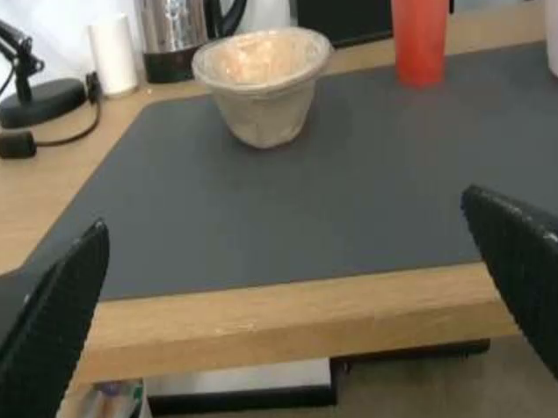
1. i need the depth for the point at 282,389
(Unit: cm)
The distance from the camera to the point at 282,389 is 124.9 cm.
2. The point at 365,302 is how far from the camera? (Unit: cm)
Relative to the camera, the point at 365,302 sits at a depth of 26.8 cm.
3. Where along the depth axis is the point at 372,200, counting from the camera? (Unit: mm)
The point at 372,200 lies at roughly 357 mm from the camera.
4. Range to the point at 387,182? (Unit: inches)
The distance between the lens and the point at 387,182 is 14.8 in.
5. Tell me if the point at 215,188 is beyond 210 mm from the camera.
Yes
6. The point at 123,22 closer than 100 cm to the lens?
Yes
